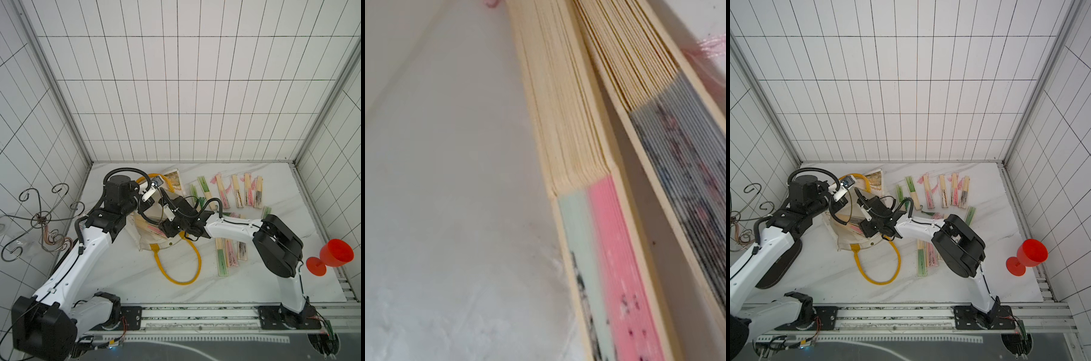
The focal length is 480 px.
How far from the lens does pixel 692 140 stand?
158 millimetres

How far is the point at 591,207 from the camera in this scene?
168 millimetres

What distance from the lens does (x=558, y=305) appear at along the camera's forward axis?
0.18 metres

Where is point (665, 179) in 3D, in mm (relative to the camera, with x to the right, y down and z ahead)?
(41, 0, 162)

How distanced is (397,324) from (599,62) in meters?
0.12

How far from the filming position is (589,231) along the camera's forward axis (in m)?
0.17

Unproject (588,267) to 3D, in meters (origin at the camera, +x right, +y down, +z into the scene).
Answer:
(0.015, 0.027, 0.165)

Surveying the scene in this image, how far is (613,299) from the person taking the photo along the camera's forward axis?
15.9 centimetres

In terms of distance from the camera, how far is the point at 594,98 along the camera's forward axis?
176mm

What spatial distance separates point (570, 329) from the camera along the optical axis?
175 millimetres

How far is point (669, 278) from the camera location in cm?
16.1

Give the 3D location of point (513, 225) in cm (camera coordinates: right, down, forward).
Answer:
(-1.0, 1.6, 19.5)

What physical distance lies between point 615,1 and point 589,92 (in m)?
0.04

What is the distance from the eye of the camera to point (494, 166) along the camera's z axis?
205 mm
